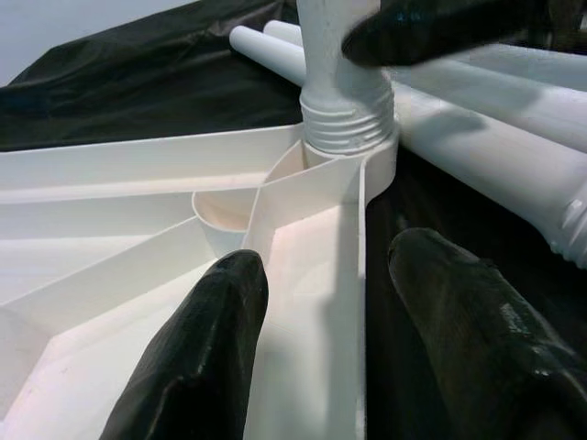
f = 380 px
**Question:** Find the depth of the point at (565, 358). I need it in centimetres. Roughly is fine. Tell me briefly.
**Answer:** Roughly 5 centimeters.

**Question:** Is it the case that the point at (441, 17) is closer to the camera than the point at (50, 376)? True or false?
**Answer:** True

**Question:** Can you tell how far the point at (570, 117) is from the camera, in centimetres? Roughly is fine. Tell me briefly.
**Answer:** Roughly 18 centimeters from the viewpoint.

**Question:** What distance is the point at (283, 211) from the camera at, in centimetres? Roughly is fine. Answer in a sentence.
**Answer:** It's about 19 centimeters away.

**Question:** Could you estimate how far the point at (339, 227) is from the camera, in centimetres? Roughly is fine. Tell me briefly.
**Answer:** 19 centimeters or so.

